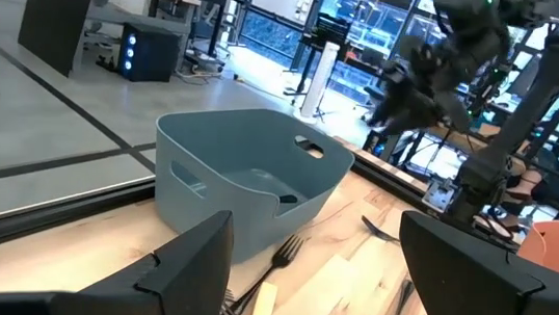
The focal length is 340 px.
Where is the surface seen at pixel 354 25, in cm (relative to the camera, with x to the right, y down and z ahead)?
(89.4, -156.2, 400.2)

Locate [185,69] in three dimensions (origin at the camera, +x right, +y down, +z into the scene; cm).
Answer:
(-102.1, -95.8, 370.5)

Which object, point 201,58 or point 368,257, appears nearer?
point 368,257

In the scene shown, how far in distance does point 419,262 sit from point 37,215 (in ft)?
1.226

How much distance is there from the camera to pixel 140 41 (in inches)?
112.57

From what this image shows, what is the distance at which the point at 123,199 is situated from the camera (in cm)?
41.4

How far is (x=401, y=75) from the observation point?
47.7 centimetres

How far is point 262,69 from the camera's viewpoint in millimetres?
4739

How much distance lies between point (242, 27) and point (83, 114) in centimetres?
349.1

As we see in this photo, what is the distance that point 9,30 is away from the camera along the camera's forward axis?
3.066m

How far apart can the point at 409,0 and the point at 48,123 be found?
3698 mm

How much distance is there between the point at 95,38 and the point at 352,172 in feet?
10.539

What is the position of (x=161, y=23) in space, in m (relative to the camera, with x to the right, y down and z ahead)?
(-1.090, -1.239, 3.160)

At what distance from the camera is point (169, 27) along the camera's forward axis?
320.3 centimetres

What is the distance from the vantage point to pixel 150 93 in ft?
9.504

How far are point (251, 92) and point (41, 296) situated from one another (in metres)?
4.000

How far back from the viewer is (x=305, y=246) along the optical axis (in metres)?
0.468

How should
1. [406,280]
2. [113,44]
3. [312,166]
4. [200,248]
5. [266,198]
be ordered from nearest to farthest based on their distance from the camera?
[200,248] < [266,198] < [406,280] < [312,166] < [113,44]

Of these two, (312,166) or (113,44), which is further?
(113,44)

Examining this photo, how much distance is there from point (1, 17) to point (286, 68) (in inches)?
127.52

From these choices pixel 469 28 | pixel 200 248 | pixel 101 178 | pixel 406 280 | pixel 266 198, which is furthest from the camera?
pixel 101 178

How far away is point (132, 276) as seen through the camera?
0.064 metres

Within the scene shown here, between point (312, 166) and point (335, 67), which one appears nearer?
point (312, 166)
